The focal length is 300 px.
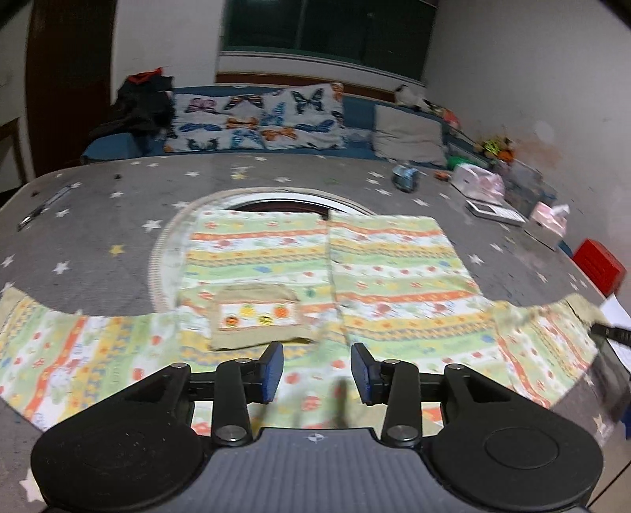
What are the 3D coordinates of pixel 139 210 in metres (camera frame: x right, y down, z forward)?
(-0.248, -0.093, 0.345)

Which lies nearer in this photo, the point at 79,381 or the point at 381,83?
the point at 79,381

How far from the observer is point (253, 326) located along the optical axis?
0.229 m

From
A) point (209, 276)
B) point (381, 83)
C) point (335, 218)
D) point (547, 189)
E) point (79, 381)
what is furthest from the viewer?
point (381, 83)

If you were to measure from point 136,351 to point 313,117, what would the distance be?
6.303ft

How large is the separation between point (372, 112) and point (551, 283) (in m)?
1.980

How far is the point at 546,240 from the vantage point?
48.1 centimetres

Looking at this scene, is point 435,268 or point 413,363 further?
point 435,268

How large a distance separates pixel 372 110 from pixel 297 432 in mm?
2289

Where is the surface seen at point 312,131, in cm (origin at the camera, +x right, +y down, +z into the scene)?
(-3.6, -96.3, 176.7)

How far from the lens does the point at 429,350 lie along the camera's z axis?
0.757 ft

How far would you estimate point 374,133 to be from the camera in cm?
196.6

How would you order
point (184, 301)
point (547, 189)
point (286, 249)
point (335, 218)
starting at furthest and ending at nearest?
point (547, 189) → point (335, 218) → point (286, 249) → point (184, 301)

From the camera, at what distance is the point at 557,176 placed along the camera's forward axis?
1.381m

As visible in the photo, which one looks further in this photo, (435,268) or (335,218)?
(335,218)

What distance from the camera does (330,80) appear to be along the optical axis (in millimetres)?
2194

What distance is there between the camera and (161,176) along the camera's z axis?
436 millimetres

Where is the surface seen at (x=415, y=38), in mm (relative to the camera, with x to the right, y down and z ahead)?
(1041, -2552, 2202)

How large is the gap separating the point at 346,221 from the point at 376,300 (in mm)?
145

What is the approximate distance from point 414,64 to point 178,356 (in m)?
3.436

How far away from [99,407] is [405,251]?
1.143 ft

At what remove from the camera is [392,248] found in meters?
0.353

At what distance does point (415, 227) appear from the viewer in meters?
0.399
